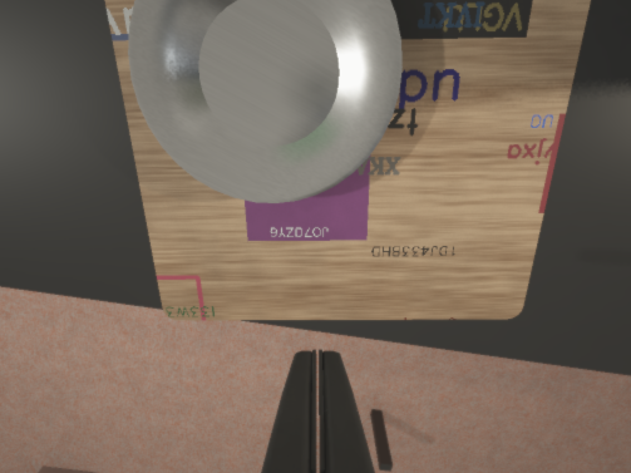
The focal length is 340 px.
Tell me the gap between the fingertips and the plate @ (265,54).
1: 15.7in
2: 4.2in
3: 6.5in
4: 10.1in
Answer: 3
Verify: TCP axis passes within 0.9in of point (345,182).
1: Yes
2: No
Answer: 2
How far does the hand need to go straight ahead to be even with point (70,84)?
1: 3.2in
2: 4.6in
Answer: 2
